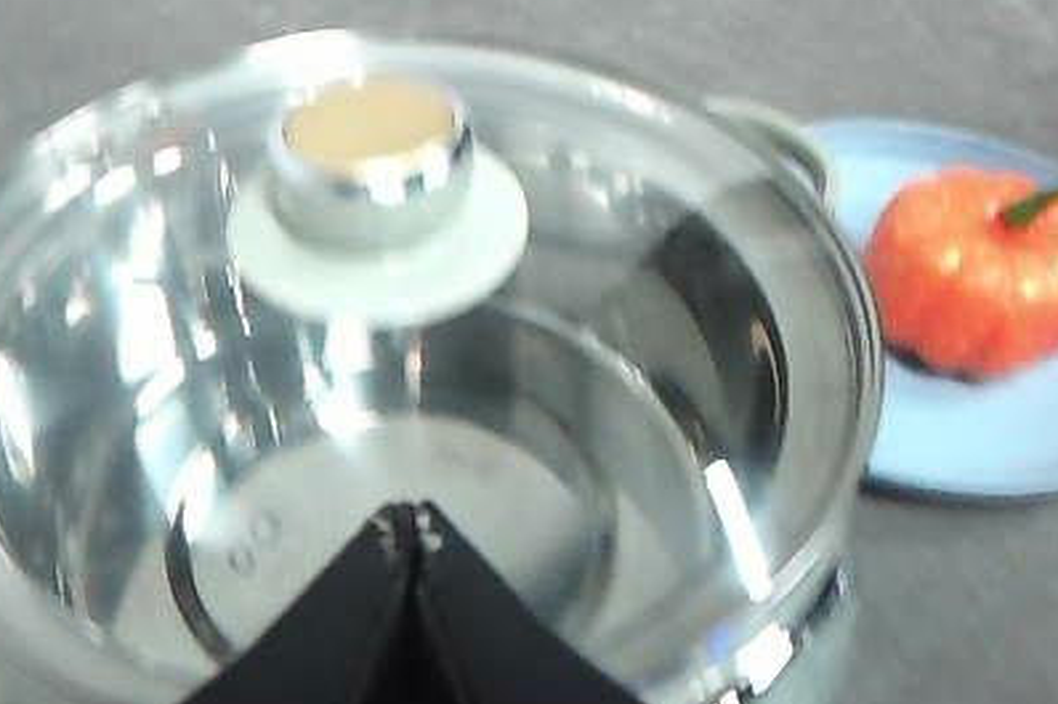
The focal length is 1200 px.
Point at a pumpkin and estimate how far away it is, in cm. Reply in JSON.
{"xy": [979, 266], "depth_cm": 41.5}
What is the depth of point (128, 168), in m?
0.351
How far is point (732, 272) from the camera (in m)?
0.337
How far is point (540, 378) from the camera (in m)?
0.407
